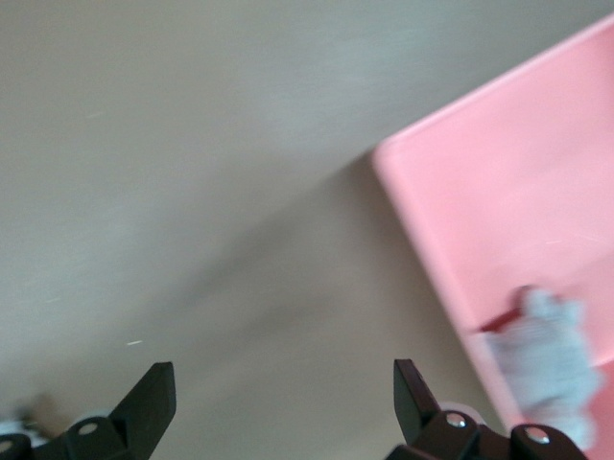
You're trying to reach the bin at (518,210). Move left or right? Right.
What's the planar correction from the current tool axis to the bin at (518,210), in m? 0.201 m right, then 0.059 m up.
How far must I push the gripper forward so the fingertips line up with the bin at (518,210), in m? ~0.176 m.
